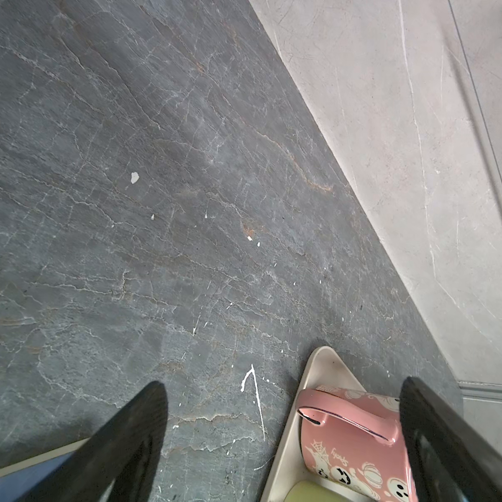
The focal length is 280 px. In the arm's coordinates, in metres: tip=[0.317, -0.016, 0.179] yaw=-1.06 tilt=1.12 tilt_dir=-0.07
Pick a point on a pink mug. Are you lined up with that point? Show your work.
Pink mug: at (351, 434)
Spot straight below the gripper: (112, 380)
Offset right in the image ≈ 0.199 m
Offset up in the image ≈ -0.052 m
Image right, in the arm's axes = (cos(yaw), sin(yaw)) = (cos(-1.06), sin(-1.06)) = (0.489, -0.872)
Image up, in the arm's axes = (-sin(yaw), cos(yaw)) = (0.872, 0.489)
Move = offset right × image right + offset up × image up = 0.199 × (0.489, -0.872) + (-0.052) × (0.872, 0.489) = (0.052, -0.199) m
New position = tip + move = (0.317, -0.016) + (0.052, -0.199) = (0.369, -0.215) m
Distance to move = √(0.052² + (-0.199)²) = 0.206 m
Lined up (within 0.02 m)? 0.206 ≥ 0.02, so no
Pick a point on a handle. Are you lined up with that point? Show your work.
Handle: at (320, 405)
Spot straight below the gripper: (112, 380)
Offset right in the image ≈ 0.172 m
Offset up in the image ≈ -0.026 m
Image right, in the arm's axes = (cos(yaw), sin(yaw)) = (cos(-1.06), sin(-1.06)) = (0.489, -0.872)
Image up, in the arm's axes = (-sin(yaw), cos(yaw)) = (0.872, 0.489)
Move = offset right × image right + offset up × image up = 0.172 × (0.489, -0.872) + (-0.026) × (0.872, 0.489) = (0.061, -0.163) m
New position = tip + move = (0.317, -0.016) + (0.061, -0.163) = (0.378, -0.179) m
Distance to move = √(0.061² + (-0.163)²) = 0.174 m
Lined up (within 0.02 m)? 0.174 ≥ 0.02, so no
